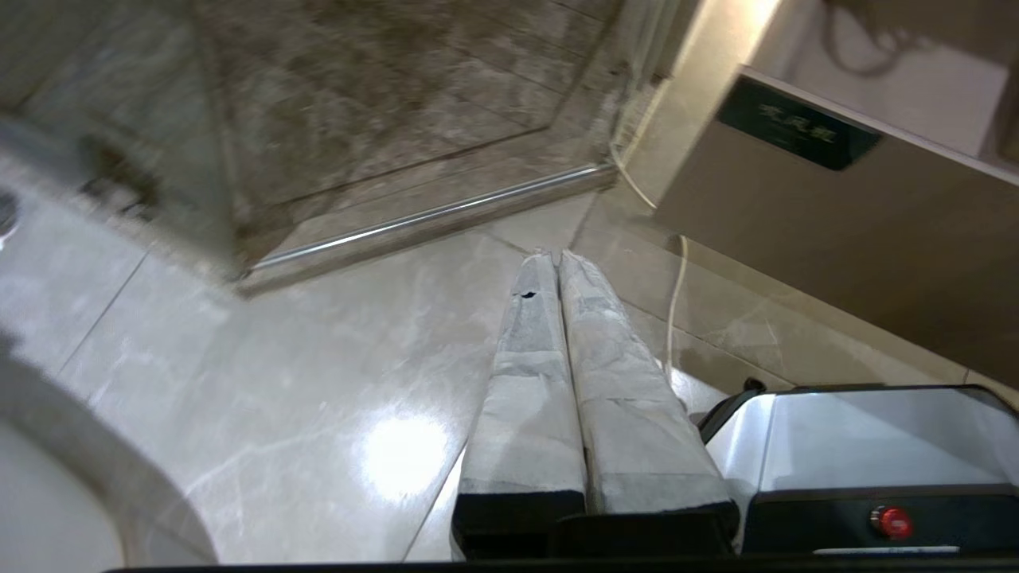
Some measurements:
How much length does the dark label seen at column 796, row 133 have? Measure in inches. 3.8 in
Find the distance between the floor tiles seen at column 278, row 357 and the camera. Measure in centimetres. 76.9 cm
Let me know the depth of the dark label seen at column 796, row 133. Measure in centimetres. 35.5 cm
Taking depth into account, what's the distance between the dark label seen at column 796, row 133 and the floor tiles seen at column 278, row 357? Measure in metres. 0.712 m
